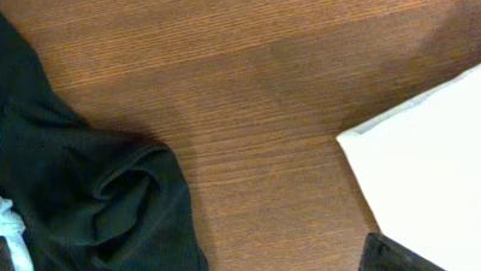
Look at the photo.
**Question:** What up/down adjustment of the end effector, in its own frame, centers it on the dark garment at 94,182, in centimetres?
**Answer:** 10 centimetres down

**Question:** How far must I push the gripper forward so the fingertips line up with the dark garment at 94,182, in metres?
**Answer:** approximately 0.17 metres

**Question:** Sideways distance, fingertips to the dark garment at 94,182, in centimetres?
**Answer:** 7 centimetres left

